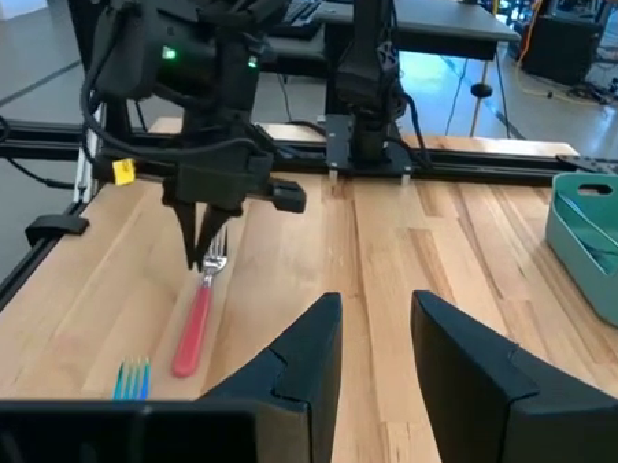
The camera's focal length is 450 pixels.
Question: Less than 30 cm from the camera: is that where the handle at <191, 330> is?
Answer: no

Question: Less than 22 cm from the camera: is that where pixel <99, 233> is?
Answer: no

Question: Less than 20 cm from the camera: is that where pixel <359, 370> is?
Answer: no

